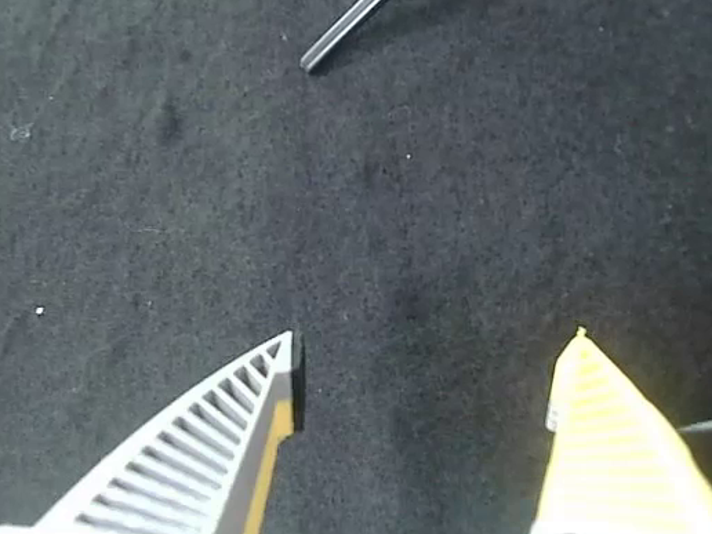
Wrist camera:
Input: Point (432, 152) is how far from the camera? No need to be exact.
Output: Roughly 0.15 m.
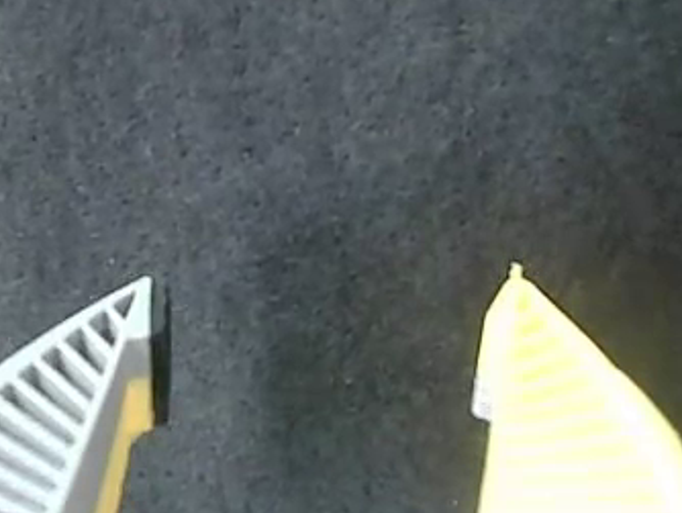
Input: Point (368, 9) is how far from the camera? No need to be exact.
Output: Roughly 0.14 m.
